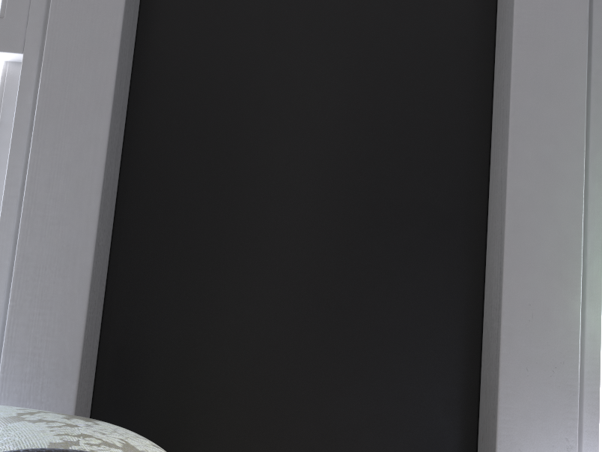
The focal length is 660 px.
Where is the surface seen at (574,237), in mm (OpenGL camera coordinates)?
(625, -27, -1543)

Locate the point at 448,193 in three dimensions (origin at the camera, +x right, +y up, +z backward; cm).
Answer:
(37, 8, -170)

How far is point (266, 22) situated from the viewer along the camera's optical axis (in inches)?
69.4

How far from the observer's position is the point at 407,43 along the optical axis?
1.77m

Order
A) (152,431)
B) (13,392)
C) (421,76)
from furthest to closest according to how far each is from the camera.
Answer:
(421,76), (152,431), (13,392)

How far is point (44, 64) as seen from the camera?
157cm

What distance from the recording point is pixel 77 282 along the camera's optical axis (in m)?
1.48

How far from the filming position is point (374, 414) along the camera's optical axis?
5.21ft

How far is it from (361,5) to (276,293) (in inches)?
31.0

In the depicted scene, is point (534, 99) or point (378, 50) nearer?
point (534, 99)

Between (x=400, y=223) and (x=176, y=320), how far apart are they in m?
0.61

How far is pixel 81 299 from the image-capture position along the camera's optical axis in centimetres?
148

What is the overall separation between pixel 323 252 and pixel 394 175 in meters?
0.27

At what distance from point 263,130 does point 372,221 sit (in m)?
0.36

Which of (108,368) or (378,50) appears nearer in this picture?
(108,368)

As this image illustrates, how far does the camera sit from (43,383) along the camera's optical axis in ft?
4.73

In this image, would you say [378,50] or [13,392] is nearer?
[13,392]

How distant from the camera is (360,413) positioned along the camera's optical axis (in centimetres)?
159

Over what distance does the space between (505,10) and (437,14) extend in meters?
0.17

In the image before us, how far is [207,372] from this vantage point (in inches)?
62.7

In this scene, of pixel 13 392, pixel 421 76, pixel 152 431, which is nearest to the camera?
pixel 13 392

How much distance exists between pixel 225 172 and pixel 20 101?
1.70 feet

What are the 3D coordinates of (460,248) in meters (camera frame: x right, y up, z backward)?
(0.40, -0.06, -1.67)
